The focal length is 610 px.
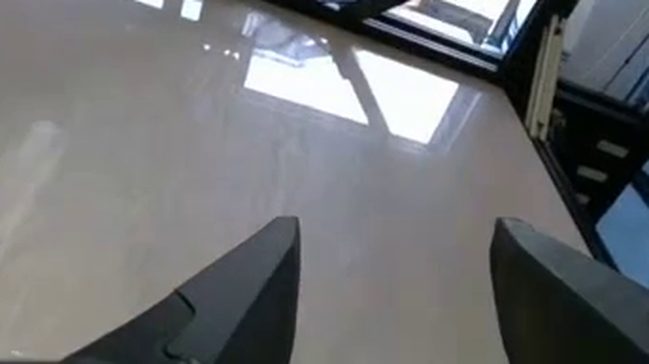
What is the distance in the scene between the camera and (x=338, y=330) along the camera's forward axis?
358 mm

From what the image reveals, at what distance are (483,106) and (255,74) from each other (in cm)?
29.0

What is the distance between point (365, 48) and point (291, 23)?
0.092m

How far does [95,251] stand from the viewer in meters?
0.335

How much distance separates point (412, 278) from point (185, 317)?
0.363m

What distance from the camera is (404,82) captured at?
26.46 inches

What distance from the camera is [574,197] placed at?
61.1 centimetres

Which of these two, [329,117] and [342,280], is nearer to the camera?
[342,280]

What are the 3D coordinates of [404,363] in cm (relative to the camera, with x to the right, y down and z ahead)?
(4.6, 10.4, 35.8)

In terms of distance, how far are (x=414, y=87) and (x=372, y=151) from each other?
0.568ft

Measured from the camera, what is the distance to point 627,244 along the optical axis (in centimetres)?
272.8

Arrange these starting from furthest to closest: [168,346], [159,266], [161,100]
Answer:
[161,100] > [159,266] > [168,346]

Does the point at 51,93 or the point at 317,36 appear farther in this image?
the point at 317,36

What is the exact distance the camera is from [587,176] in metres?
0.867

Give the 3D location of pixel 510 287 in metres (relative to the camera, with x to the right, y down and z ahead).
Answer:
(0.028, 0.016, 0.093)

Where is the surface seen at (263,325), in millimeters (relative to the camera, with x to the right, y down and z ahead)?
(-8, 18, 78)

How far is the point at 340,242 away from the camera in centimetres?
42.0

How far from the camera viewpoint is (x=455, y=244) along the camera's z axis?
470mm

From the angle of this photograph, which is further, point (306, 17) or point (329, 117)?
point (306, 17)

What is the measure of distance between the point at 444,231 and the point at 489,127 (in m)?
0.230

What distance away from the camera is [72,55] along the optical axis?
470 millimetres

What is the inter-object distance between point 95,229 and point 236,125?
0.164 m

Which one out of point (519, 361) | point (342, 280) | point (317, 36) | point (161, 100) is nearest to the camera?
point (519, 361)
